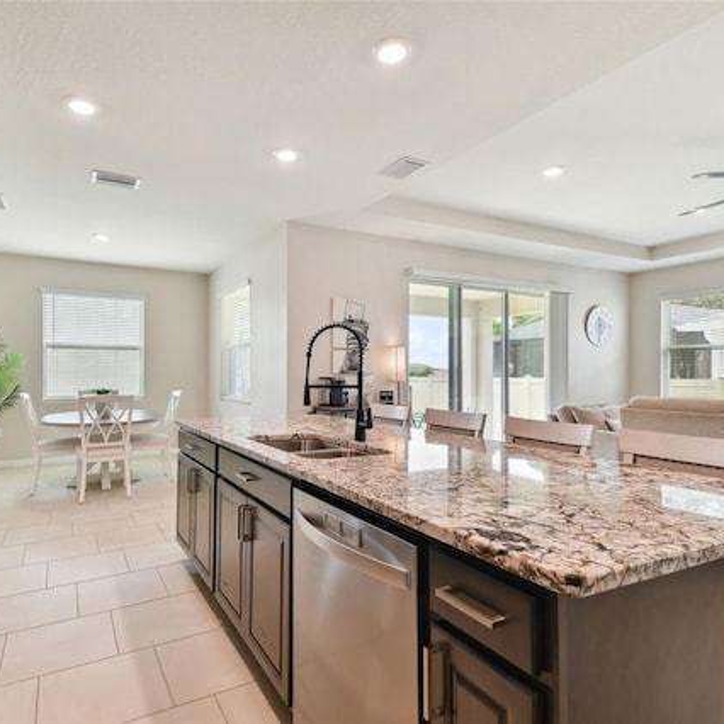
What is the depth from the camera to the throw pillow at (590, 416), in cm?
451.6
